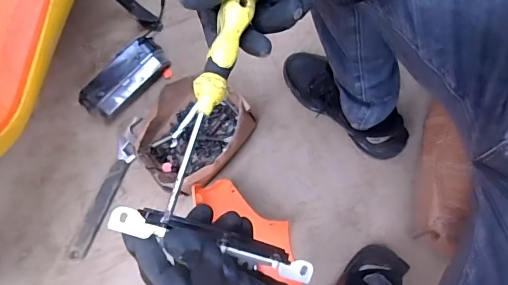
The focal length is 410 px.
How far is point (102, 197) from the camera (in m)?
0.79
